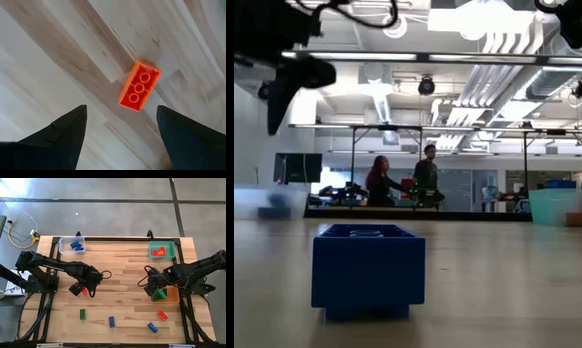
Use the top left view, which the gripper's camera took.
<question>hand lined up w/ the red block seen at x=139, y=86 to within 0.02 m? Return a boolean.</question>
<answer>false</answer>
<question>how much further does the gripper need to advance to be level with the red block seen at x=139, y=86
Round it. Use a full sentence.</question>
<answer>The axial distance from the jaws to the red block seen at x=139, y=86 is 10 cm.</answer>
